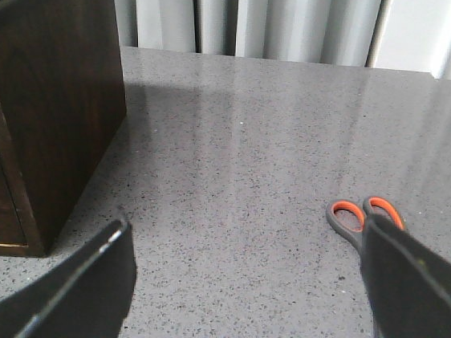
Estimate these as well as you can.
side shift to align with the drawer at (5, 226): Left 8 inches.
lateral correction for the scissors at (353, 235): Right.
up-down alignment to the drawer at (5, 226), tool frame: Down 4 inches.
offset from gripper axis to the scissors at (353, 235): Right 4 inches and down 6 inches.
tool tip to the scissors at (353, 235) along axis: 9 inches.
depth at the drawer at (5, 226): 13 inches.
